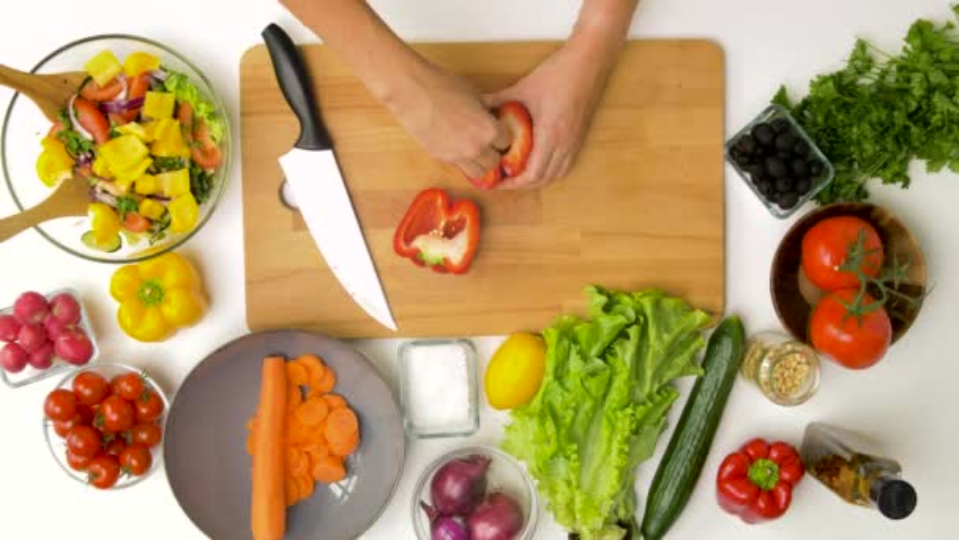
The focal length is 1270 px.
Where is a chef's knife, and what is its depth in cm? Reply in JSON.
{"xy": [324, 185], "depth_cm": 124.4}
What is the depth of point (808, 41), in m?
1.277
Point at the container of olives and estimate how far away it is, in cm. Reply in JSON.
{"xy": [778, 161], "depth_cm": 122.3}
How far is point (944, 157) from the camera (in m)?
1.232
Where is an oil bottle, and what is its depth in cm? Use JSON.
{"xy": [857, 471], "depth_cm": 120.6}
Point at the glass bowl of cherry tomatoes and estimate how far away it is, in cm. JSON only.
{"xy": [106, 425], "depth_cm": 121.9}
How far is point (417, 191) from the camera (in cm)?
125.6
